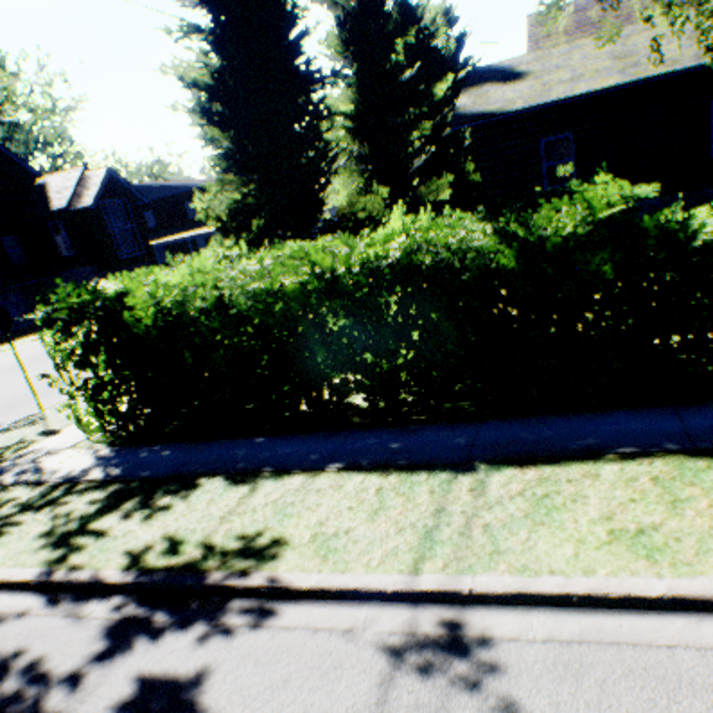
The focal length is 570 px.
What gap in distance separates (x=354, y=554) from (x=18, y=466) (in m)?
7.19

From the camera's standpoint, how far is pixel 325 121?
14290 mm

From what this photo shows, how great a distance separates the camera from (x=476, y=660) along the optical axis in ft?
11.7

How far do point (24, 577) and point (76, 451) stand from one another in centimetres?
398

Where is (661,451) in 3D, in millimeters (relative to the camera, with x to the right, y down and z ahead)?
(3011, 951, 5380)

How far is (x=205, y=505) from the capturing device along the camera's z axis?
21.5ft

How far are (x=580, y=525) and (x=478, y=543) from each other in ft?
2.84

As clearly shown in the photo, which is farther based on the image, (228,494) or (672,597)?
(228,494)

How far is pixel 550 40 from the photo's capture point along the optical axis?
1511 inches

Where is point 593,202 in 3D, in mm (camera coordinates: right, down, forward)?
(2589, -1635, 6314)

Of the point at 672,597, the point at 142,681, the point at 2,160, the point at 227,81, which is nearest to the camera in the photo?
the point at 672,597

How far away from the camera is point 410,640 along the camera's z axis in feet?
12.8

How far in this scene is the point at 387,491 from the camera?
5.89m

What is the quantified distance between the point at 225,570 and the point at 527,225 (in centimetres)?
486

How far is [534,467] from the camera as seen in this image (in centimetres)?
564

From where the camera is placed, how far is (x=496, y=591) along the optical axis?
4.02m

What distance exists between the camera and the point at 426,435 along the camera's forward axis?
7062 millimetres

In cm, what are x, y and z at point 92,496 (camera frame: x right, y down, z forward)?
(-343, 188, 761)

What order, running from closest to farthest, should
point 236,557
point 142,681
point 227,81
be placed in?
point 142,681
point 236,557
point 227,81

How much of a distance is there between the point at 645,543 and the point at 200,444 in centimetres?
640

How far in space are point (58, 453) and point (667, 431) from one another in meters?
9.15

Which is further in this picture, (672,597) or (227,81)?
(227,81)

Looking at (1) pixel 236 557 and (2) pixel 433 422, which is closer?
(1) pixel 236 557
